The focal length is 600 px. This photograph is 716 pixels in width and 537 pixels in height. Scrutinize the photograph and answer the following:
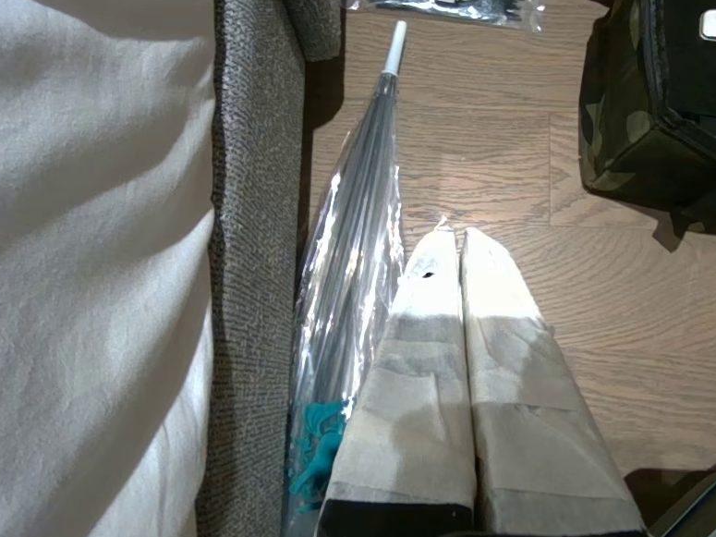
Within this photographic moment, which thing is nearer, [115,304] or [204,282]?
[115,304]

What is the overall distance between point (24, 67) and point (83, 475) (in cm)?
13.1

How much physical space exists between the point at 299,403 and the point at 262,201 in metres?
0.231

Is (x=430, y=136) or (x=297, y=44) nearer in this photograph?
(x=297, y=44)

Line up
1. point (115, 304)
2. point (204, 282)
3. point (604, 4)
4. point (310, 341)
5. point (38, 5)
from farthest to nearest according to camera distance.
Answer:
point (604, 4) > point (310, 341) > point (204, 282) > point (115, 304) > point (38, 5)

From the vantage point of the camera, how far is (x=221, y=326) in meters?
0.352

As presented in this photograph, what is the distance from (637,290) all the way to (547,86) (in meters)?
0.256

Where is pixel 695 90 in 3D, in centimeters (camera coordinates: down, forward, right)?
(-16.0, 51.6, 30.2)

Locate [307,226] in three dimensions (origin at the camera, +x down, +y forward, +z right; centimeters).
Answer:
(-4.7, 68.3, -5.7)

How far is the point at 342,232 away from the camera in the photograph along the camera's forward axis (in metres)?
0.651

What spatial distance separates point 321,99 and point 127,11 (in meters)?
0.479

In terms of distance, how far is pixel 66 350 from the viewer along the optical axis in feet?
0.673

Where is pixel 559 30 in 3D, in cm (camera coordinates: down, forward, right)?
(-28.0, 68.8, 23.6)

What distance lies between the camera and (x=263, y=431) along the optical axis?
44.8cm

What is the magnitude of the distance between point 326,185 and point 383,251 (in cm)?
10.8

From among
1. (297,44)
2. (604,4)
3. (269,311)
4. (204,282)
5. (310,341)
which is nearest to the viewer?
(204,282)

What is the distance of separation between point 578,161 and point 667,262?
0.491ft

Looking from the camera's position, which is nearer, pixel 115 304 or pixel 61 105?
pixel 61 105

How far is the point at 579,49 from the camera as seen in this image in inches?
26.88

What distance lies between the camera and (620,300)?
0.636m

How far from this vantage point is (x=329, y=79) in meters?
0.709

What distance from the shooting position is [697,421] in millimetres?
614

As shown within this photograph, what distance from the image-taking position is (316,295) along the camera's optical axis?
2.035 ft
